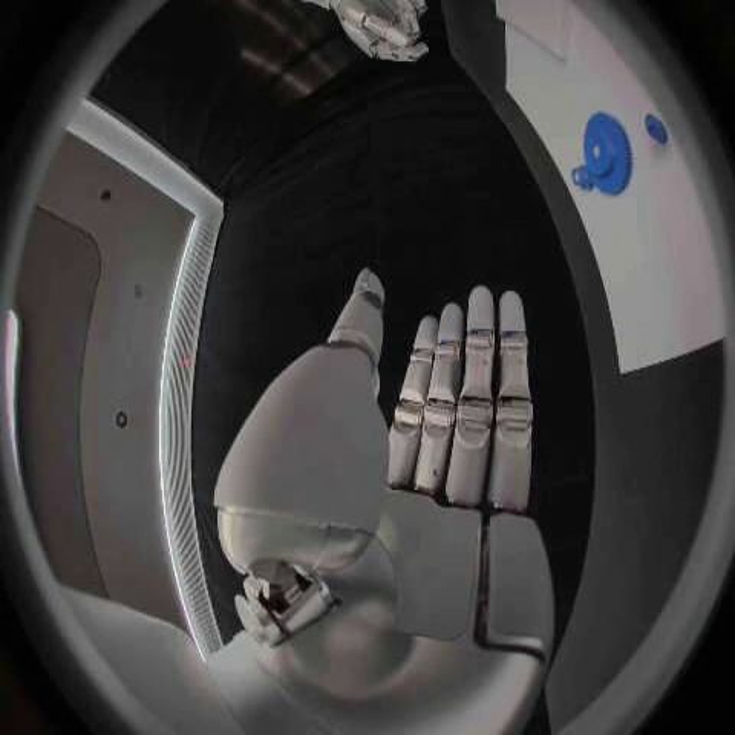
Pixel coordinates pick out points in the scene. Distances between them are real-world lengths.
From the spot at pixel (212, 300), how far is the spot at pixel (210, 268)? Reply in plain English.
About 27.0 cm, straight-line.
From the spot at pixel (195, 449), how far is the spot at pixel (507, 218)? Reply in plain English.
About 189.2 cm, straight-line.
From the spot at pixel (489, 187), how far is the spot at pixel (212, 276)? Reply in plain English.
About 161.6 cm, straight-line.
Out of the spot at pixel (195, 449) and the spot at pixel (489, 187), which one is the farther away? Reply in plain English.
the spot at pixel (195, 449)
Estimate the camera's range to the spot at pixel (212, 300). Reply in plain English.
Roughly 110.5 cm.
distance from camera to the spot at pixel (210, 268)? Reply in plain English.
118.5 cm from the camera.
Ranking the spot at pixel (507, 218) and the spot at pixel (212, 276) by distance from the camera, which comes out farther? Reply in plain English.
Farther: the spot at pixel (212, 276)
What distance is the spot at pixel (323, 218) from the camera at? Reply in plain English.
Looks like 76.1 cm.
